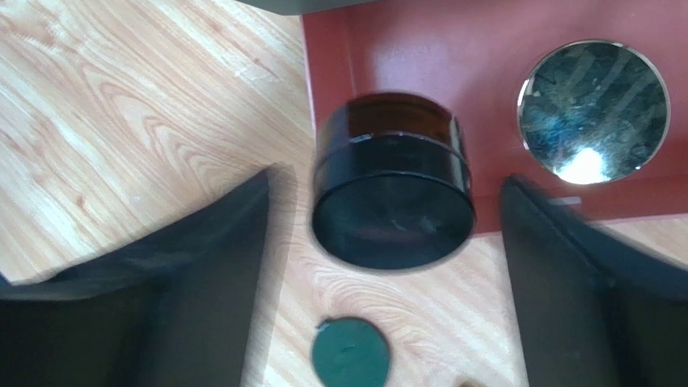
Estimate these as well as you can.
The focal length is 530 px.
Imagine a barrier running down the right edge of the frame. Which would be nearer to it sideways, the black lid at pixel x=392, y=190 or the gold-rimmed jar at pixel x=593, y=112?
The gold-rimmed jar.
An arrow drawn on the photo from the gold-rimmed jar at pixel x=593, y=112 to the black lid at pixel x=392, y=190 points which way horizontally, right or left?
Left.
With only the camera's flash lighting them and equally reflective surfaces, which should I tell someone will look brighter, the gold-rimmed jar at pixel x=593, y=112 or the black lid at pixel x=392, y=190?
The black lid.
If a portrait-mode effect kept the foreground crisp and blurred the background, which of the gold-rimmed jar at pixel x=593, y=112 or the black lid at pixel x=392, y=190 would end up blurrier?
The gold-rimmed jar.
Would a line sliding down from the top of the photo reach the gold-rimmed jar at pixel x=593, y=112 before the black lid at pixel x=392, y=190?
Yes.
